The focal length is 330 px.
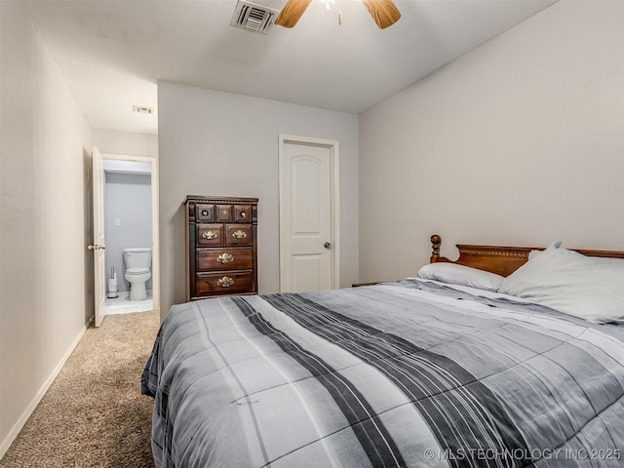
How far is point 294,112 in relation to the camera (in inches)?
145

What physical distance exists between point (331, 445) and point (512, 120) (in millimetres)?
2501

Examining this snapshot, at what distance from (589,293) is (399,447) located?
1374 millimetres

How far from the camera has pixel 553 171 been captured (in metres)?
2.07

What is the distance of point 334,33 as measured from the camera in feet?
7.71

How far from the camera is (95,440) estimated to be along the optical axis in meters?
1.74

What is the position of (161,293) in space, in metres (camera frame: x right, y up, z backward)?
(-1.42, -0.56, -3.06)

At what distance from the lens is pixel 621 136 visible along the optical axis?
5.81ft

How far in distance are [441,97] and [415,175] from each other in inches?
28.2

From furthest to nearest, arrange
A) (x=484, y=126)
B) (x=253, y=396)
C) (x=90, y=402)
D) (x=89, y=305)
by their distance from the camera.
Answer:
(x=89, y=305), (x=484, y=126), (x=90, y=402), (x=253, y=396)

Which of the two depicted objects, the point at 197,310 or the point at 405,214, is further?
the point at 405,214

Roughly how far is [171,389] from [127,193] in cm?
570

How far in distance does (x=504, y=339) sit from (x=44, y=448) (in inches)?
88.5

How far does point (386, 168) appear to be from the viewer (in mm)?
3570

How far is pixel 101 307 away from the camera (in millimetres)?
3996

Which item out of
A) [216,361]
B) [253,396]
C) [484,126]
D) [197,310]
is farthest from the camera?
[484,126]

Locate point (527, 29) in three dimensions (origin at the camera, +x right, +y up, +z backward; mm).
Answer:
(1462, 1382, -2203)

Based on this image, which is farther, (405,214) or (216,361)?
(405,214)

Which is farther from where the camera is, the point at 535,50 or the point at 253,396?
the point at 535,50

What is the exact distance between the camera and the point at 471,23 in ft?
7.38

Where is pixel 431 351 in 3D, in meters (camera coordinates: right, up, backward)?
(0.37, -0.36, -1.01)

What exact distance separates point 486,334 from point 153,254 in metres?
4.38

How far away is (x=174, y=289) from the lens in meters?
3.12
